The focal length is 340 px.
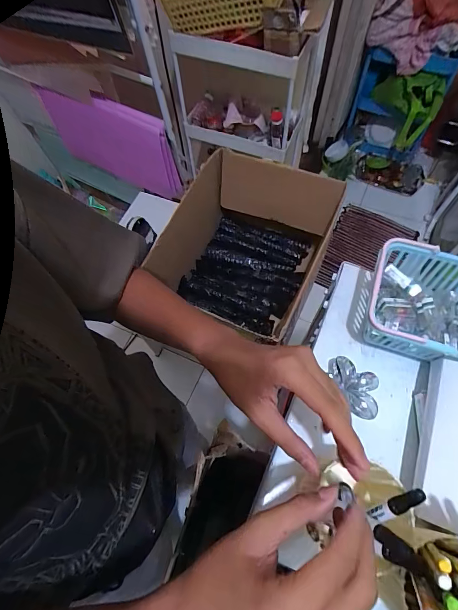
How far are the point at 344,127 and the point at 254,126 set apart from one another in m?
1.197

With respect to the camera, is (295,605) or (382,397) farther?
(382,397)

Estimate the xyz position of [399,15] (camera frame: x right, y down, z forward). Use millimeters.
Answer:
(717, -1215, 1411)

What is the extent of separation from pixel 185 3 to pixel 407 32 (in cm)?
123.8

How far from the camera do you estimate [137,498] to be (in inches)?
17.65

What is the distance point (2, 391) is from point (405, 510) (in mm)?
349

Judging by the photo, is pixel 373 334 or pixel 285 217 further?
pixel 285 217

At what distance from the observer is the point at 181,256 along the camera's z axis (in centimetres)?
82.7

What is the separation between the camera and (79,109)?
1127 millimetres

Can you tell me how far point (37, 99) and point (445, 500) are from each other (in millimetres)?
1526

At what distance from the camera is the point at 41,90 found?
113.7cm

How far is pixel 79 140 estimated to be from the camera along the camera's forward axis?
1.247 metres

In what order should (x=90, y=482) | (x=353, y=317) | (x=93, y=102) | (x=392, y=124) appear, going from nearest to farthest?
(x=90, y=482), (x=353, y=317), (x=93, y=102), (x=392, y=124)

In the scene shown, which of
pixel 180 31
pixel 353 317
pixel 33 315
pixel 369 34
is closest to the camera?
pixel 33 315

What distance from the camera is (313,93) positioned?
3.471 ft

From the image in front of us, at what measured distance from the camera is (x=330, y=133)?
1960 mm

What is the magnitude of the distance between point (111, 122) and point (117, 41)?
1.150ft

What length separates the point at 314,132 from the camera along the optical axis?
1.907 m

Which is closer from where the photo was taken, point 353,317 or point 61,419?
point 61,419

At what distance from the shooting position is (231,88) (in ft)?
3.075

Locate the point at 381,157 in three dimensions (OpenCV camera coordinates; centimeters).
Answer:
(88.5, -85.3, 195.0)

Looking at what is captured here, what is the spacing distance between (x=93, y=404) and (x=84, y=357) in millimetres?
53

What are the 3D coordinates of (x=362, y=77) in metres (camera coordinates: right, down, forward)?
(0.670, -1.141, 1.687)
